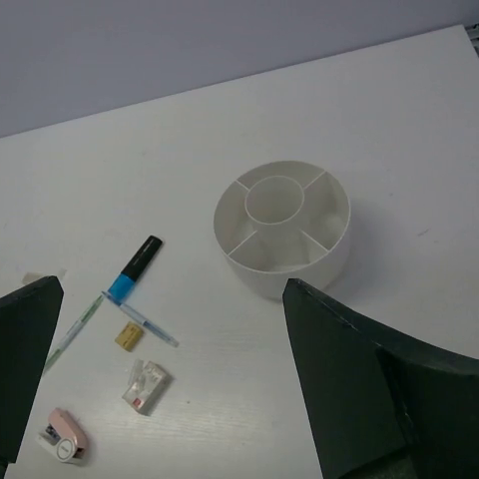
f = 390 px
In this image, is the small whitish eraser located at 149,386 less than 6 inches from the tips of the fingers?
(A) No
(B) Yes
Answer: A
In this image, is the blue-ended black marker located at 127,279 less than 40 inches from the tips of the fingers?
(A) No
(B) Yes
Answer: B
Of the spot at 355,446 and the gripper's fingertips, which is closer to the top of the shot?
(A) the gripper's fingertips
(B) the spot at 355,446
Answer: A
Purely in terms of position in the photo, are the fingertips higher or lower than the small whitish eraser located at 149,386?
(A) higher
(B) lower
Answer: A
